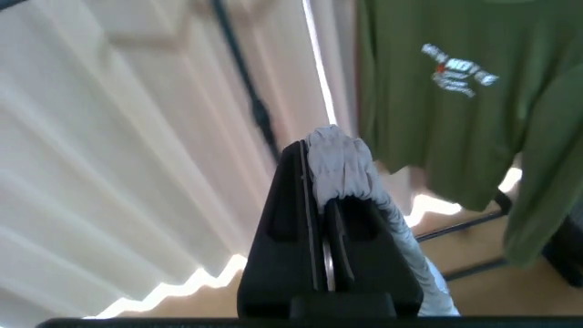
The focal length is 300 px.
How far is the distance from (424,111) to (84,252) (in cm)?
116.7

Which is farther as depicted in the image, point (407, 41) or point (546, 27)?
point (407, 41)

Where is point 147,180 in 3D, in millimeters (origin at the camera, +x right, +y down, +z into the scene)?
(-417, 39, 896)

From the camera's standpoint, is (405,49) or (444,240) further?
(444,240)

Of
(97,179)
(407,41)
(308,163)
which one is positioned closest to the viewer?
(308,163)

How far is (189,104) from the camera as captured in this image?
738mm

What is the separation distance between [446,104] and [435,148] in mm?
135

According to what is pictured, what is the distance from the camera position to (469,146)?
626 mm

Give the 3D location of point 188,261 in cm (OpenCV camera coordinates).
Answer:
(-40.5, 38.8, 123.7)

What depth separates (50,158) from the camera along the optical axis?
2.524 ft

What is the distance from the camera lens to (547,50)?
0.417 meters

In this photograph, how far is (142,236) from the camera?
3.450 feet

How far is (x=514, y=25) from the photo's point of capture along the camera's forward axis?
0.431m

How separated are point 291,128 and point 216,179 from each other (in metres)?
0.269

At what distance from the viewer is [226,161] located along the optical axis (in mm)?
900

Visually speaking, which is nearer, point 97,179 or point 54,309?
point 97,179

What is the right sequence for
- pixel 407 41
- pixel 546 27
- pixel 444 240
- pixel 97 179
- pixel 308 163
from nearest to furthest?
pixel 308 163, pixel 546 27, pixel 407 41, pixel 97 179, pixel 444 240

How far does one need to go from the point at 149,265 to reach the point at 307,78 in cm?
96.9

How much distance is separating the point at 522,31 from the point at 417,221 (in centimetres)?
91.0

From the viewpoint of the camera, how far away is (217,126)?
81.8 centimetres

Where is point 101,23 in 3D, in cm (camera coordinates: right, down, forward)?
(-34.4, -27.2, 55.2)

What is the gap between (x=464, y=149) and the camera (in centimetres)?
64.5

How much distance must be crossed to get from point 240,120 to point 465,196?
1.974 feet
